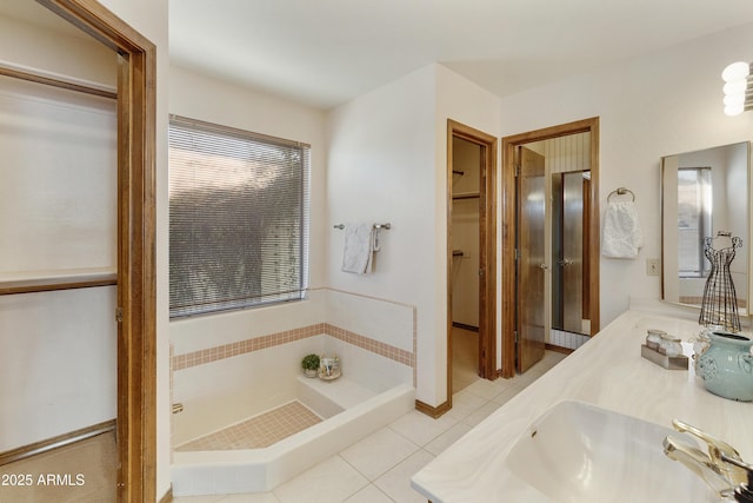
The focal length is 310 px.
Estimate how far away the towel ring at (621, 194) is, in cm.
209.7
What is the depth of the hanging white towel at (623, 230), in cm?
206.2
